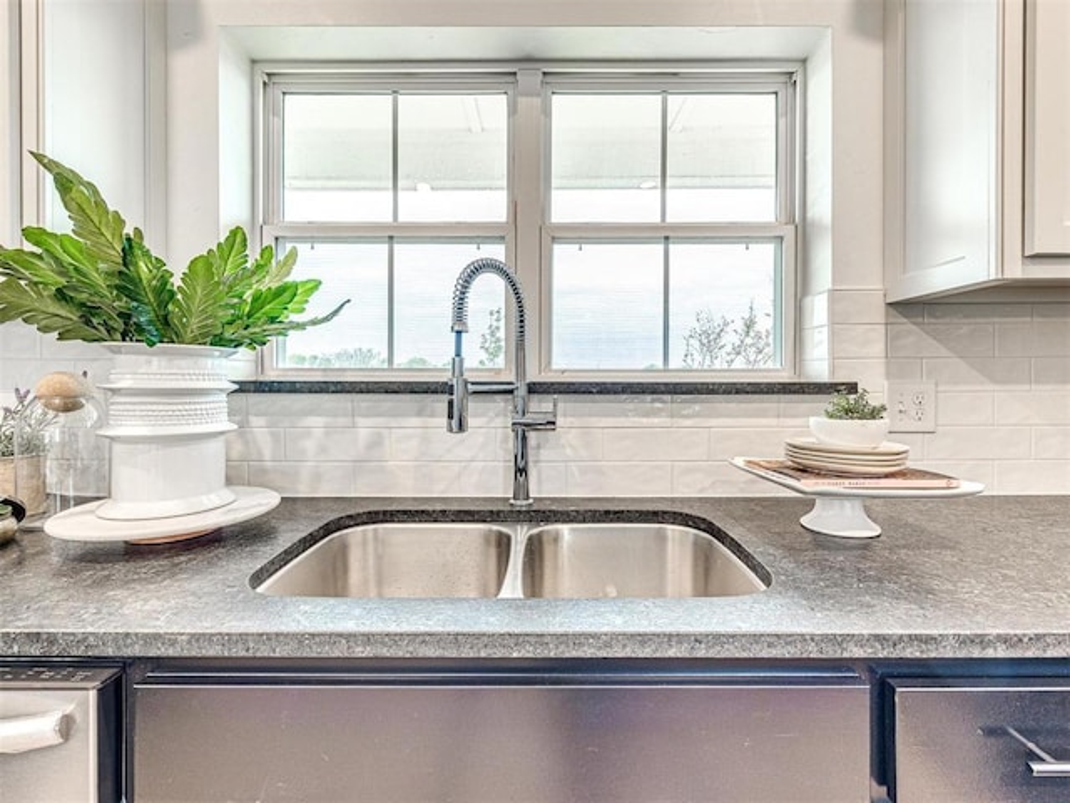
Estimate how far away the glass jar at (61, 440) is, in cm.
111.9
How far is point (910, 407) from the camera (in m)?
1.360
